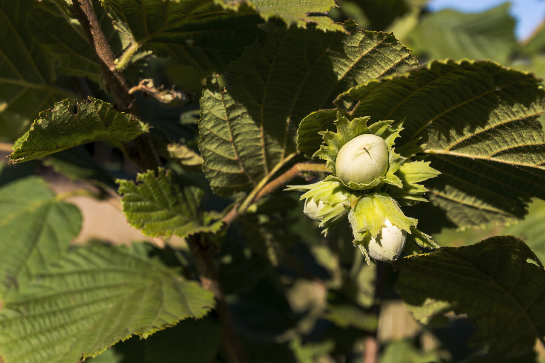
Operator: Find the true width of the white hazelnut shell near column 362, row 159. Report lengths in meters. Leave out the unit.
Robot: 0.018
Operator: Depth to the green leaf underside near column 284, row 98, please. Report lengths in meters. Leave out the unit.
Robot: 0.196
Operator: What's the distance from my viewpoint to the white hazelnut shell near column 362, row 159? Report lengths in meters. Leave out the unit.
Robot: 0.170
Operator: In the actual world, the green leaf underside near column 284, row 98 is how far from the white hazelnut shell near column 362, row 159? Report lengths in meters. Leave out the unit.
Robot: 0.043
